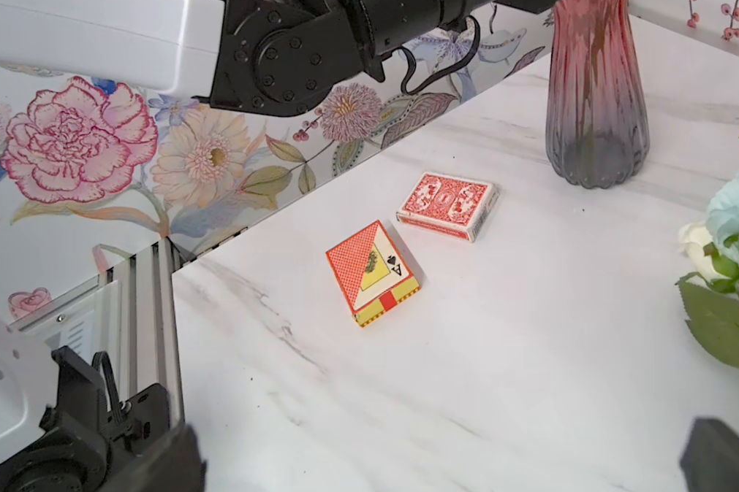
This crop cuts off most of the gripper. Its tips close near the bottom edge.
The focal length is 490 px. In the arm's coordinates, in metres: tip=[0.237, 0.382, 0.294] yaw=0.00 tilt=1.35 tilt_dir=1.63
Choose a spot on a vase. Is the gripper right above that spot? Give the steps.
Vase: pixel (596, 116)
Spot straight below the gripper: below the image
Error right in the image ≈ 0.098 m
Error up in the image ≈ 0.346 m
Image right, in the arm's axes = (cos(yaw), sin(yaw)) = (cos(0.00), sin(0.00)) = (1.000, 0.000)
Image up, in the arm's axes = (-sin(yaw), cos(yaw)) = (0.000, 1.000)
Move = error right · image right + error up · image up = 0.098 · (1.000, 0.000) + 0.346 · (0.000, 1.000) = (0.098, 0.346) m
New position = tip + move = (0.237, 0.382) + (0.098, 0.346) = (0.335, 0.728) m
Distance to move = √(0.098² + 0.346²) = 0.360 m
Lined up (within 0.02 m)? 0.360 ≥ 0.02, so no
